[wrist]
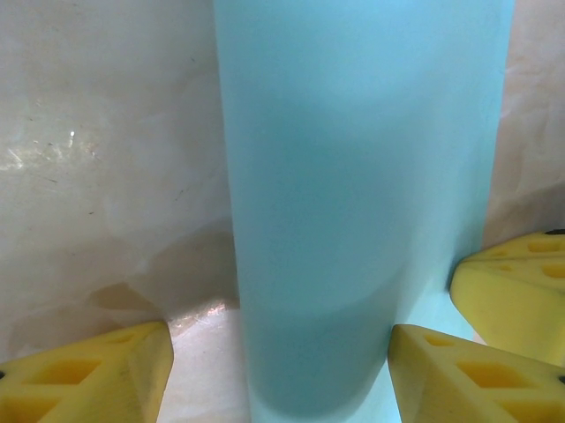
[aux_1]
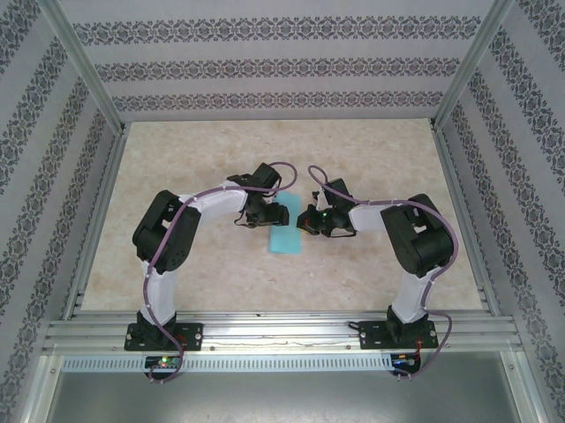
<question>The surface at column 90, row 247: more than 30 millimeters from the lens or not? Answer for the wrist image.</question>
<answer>yes</answer>
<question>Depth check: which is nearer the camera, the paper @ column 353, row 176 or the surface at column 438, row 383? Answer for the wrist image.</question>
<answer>surface at column 438, row 383</answer>
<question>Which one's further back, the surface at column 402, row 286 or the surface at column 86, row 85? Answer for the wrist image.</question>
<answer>surface at column 402, row 286</answer>
